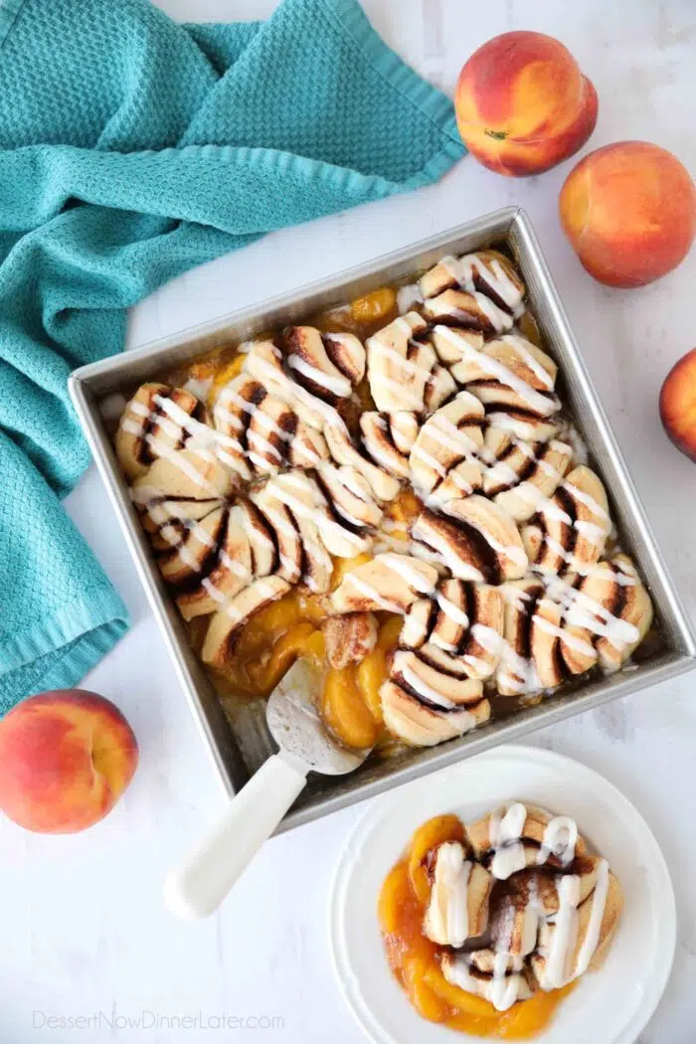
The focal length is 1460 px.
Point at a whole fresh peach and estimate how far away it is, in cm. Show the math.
Position in the image: (524, 103)
Opposite edges: (506, 33), (541, 172)
Span in pixels = √((541 - 506)² + (172 - 33)²) = 143 px
Actual span ≈ 7.5 cm
Distance = focal length × actual span / span in pixels = 1460 × 7.5 / 143 = 76.6 cm
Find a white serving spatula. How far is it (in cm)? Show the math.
Position in the image: (261, 795)
Opposite edges: (183, 917), (320, 672)
Span in pixels = √((320 - 183)² + (917 - 672)²) = 281 px
Actual span ≈ 13.4 cm
Distance = focal length × actual span / span in pixels = 1460 × 13.4 / 281 = 69.6 cm
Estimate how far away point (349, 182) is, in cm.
79.7
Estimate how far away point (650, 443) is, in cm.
81.2
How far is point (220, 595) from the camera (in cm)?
73.9
